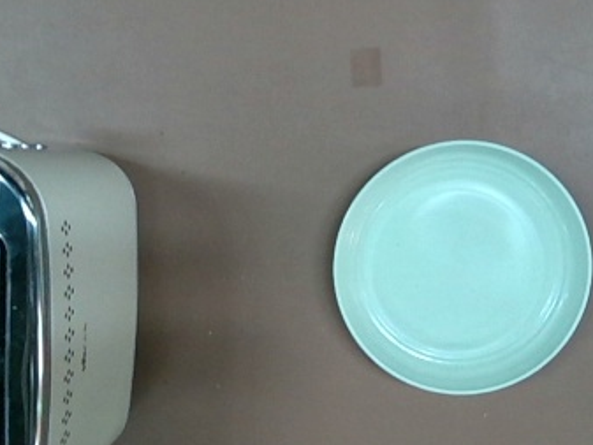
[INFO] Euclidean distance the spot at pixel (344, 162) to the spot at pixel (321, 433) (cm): 22.5
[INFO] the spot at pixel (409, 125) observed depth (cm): 53.7
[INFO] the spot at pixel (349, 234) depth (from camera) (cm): 52.9
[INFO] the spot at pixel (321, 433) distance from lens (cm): 56.6
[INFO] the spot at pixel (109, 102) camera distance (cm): 55.6
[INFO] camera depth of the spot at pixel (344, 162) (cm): 54.4
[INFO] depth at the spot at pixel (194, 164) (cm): 55.4
